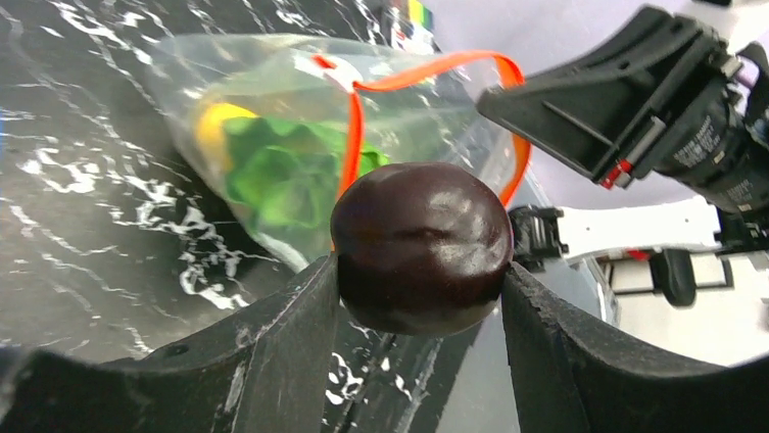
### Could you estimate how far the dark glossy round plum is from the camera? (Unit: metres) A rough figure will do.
0.13

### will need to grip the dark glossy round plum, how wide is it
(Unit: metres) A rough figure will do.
0.05

